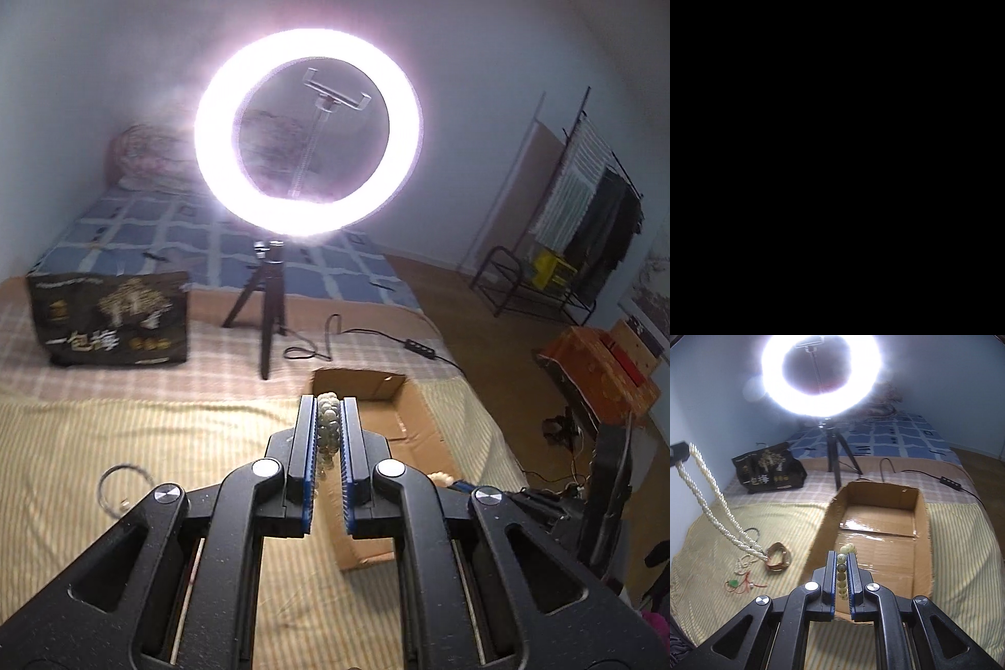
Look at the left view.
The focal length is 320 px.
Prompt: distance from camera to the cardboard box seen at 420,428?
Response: 17.5 inches.

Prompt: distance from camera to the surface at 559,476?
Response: 37.5 inches.

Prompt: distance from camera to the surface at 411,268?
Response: 77.8 inches.

